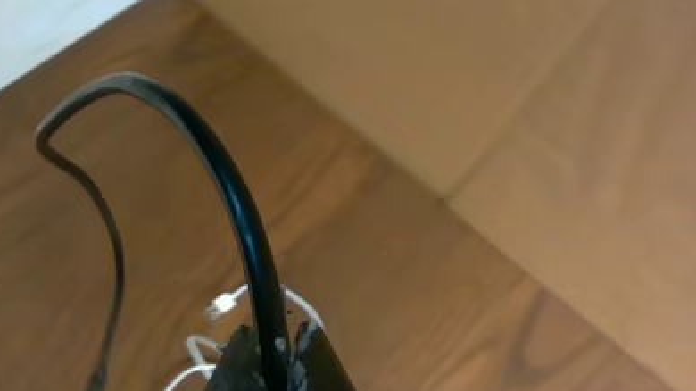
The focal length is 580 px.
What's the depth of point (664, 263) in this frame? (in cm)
48.0
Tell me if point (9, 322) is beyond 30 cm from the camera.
Yes
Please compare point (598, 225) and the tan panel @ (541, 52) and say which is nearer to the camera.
tan panel @ (541, 52)
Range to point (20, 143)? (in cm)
54.4
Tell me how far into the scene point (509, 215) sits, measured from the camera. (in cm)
56.2
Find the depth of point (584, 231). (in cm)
51.3
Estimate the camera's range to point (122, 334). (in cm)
48.9
